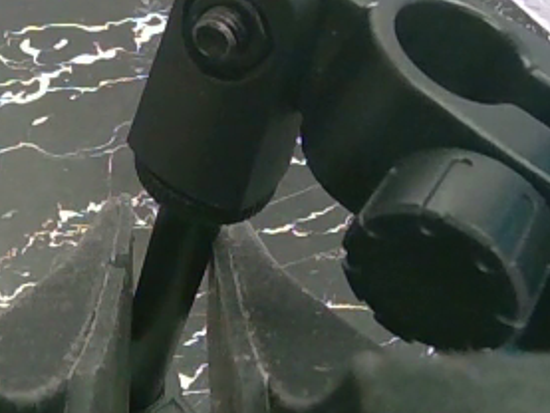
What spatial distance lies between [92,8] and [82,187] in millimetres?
154

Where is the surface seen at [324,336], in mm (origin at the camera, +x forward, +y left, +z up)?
(86, -5, -14)

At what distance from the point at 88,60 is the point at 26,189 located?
0.110 m

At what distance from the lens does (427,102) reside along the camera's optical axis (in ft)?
0.256

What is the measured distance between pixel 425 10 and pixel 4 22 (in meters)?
0.431

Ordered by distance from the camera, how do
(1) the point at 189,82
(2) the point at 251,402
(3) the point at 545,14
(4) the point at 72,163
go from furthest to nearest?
1. (3) the point at 545,14
2. (4) the point at 72,163
3. (1) the point at 189,82
4. (2) the point at 251,402

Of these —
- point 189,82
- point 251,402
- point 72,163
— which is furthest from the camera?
point 72,163

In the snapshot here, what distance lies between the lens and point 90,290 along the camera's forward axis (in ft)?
0.319

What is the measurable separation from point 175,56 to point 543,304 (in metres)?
0.051

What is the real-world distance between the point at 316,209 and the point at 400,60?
0.355 meters

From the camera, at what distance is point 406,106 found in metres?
0.080

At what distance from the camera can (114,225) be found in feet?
0.423

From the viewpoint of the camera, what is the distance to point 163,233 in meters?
0.119

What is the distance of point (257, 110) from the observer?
95mm

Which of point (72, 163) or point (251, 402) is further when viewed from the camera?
point (72, 163)

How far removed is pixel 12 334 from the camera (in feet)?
0.272

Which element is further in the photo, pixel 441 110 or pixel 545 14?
pixel 545 14

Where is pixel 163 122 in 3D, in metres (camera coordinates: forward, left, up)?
(0.103, 0.015, 0.011)

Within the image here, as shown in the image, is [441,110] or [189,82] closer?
[441,110]

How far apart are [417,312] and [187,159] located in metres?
0.038

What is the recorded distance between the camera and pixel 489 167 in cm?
7.5

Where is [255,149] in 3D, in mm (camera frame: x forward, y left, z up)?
(99, 3, 7)

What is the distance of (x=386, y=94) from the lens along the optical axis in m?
0.081
